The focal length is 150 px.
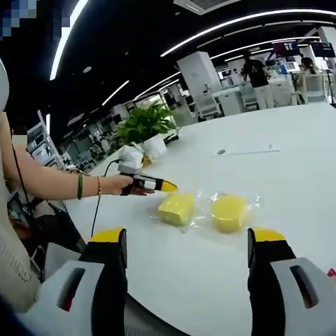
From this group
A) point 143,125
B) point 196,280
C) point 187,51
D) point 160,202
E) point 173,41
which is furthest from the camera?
point 187,51

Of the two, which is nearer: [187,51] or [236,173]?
[236,173]

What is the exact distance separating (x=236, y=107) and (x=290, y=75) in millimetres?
1533

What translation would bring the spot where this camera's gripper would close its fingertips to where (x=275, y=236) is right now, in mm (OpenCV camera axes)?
(44, -6, -53)

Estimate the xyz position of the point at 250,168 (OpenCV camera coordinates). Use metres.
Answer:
(0.263, 0.002, 0.419)

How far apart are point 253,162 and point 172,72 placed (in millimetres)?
5743

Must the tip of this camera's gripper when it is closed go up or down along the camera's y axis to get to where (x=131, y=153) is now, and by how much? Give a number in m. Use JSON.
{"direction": "up", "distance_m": 0.095}

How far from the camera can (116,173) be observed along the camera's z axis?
41.73 inches

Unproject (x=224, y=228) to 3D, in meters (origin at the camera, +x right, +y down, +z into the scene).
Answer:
(0.120, 0.131, 0.284)

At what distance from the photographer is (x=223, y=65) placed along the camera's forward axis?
4.46m

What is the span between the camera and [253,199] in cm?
31.8

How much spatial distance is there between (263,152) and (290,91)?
2828 millimetres

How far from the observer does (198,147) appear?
2.515ft

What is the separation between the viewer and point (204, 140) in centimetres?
81.1

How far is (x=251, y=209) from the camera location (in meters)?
0.30

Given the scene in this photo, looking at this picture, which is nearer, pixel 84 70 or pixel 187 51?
pixel 84 70

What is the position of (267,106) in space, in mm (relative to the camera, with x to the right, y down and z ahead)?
(1818, -1177, 2134)

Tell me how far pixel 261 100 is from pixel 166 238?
286.4 centimetres

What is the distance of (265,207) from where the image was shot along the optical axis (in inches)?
10.92

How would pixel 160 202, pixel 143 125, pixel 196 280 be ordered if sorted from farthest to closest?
pixel 143 125, pixel 160 202, pixel 196 280

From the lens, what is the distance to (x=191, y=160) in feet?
2.19

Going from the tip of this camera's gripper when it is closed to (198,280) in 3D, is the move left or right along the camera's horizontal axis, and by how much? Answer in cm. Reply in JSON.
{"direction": "right", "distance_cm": 2.3}

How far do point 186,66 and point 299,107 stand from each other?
5136 millimetres

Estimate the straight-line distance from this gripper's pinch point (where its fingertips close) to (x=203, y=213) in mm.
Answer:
260

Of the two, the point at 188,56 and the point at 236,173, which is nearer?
the point at 236,173

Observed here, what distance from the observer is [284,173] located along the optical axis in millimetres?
319

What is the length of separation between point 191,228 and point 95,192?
0.29m
